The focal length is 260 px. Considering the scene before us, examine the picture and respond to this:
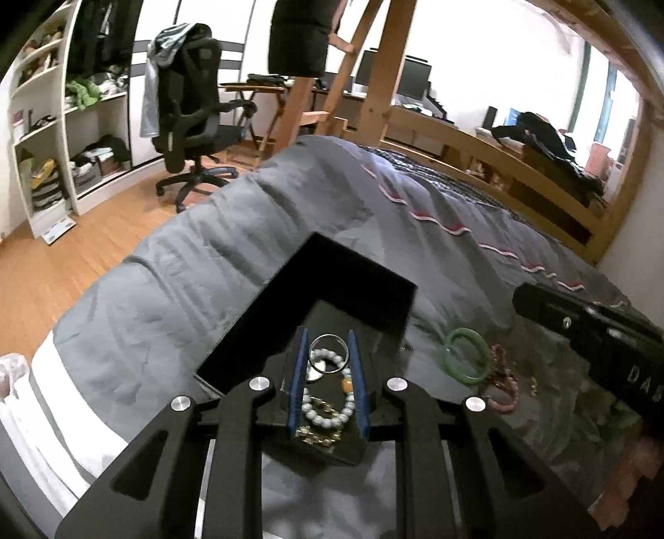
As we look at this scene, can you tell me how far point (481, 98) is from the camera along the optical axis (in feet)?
4.304

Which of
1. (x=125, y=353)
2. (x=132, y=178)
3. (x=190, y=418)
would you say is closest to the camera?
(x=190, y=418)

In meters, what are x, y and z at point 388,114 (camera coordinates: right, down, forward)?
(0.207, -0.565, 0.750)

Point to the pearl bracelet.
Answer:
[330, 409]

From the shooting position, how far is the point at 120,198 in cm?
129.1

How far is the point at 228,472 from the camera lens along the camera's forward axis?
43 millimetres

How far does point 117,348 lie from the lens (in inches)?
5.59

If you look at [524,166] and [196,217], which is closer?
[196,217]

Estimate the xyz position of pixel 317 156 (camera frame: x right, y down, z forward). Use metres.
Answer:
(-0.016, -0.161, 0.320)

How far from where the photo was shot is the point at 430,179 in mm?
760

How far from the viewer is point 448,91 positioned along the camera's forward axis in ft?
4.660

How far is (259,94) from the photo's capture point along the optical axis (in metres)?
1.832

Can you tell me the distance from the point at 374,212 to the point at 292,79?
1893mm

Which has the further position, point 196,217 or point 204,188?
point 204,188

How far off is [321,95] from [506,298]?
2096mm

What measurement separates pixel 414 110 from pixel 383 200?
1419 mm

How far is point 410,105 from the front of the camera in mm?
1360

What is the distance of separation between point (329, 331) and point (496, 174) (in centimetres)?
122.3
